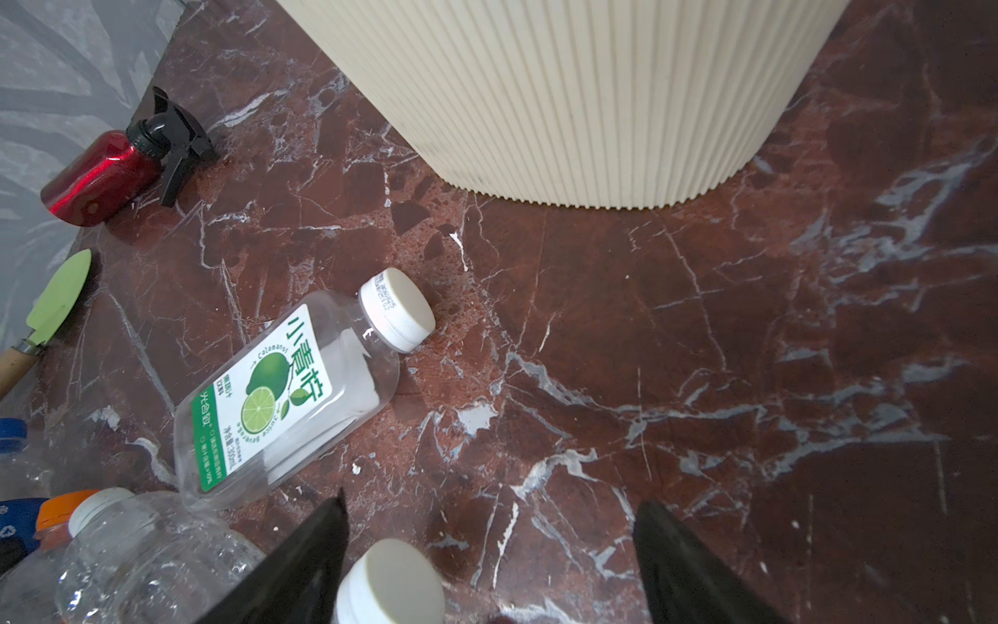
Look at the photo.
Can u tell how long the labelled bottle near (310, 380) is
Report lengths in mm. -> 160 mm
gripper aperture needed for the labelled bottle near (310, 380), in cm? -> 7.0 cm
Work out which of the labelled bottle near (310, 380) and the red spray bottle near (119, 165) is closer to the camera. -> the labelled bottle
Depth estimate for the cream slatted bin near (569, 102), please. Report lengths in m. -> 0.119 m
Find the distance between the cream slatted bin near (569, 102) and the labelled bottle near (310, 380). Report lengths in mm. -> 159 mm
